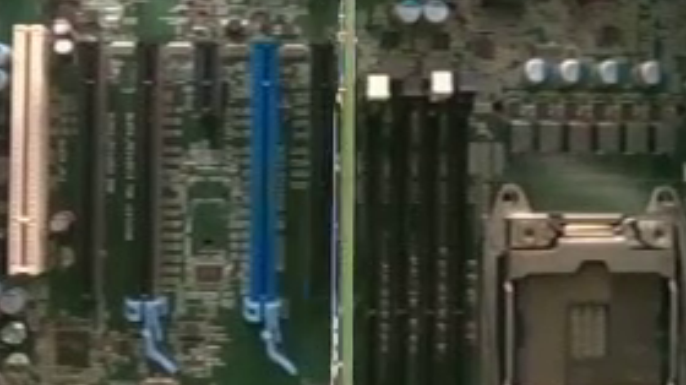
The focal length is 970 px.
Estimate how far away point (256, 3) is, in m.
0.347
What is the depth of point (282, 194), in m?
0.345
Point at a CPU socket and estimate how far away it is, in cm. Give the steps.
Position in the image: (584, 295)
Edge pixels: (481, 331), (684, 331)
Size in pixels = 684 - 481 = 203 px
True size: about 7.1 cm
Depth = focal length * true size / size in pixels = 970 * 7.1 / 203 = 33.9 cm
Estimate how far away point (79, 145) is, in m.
0.340
